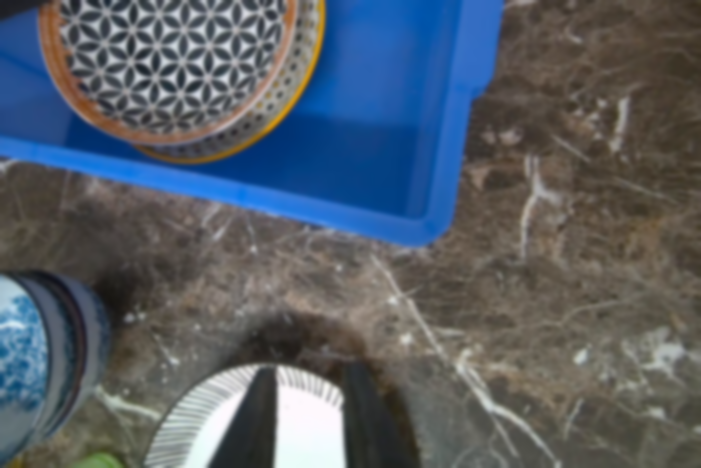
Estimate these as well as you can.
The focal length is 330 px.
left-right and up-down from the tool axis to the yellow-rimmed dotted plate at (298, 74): Left 0.5 cm and up 5.4 cm.
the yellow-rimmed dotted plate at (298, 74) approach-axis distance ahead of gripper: 18.8 cm.
